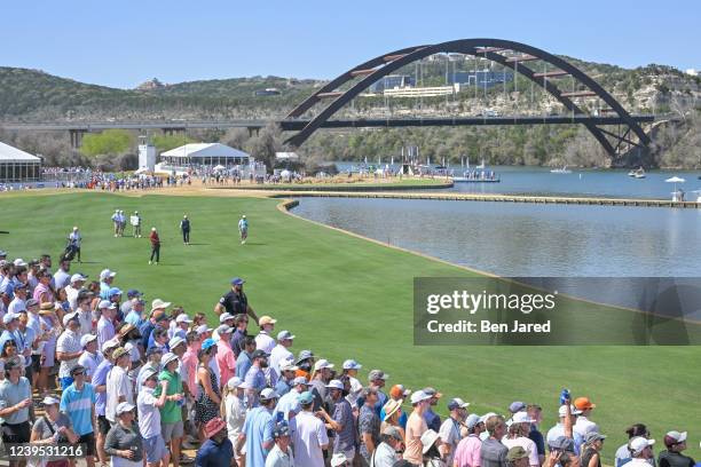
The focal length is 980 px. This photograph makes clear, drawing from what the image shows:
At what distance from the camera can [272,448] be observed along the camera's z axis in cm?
1073

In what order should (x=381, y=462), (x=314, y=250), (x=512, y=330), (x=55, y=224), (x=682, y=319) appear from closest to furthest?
(x=381, y=462), (x=512, y=330), (x=682, y=319), (x=314, y=250), (x=55, y=224)

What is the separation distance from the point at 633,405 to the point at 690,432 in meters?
1.75

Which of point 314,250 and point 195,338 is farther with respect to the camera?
point 314,250

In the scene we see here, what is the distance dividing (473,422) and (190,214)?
5022 centimetres

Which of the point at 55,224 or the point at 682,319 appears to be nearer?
the point at 682,319

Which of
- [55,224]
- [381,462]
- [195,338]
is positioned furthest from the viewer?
[55,224]

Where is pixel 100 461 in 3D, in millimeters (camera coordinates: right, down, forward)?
(-3329, 3039, 12977)

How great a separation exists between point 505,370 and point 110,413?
37.1 feet

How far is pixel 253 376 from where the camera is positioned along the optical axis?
12.3 metres

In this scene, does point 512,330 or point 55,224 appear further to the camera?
point 55,224

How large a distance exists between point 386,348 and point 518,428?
39.4 ft

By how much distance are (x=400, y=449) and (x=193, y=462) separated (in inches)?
155

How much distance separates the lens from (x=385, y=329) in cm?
2608

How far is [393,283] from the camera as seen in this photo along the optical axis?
112ft

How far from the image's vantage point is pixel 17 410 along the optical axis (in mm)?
11609

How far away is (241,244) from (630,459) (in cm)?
3414

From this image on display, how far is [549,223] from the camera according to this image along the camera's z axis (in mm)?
75812

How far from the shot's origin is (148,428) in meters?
11.9

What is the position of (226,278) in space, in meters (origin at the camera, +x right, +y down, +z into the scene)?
(-4.29, 1.56, 33.66)

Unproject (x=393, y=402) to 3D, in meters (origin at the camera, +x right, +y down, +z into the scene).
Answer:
(0.52, 2.06, 11.91)

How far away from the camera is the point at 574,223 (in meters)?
75.6

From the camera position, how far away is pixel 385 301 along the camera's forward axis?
99.7ft
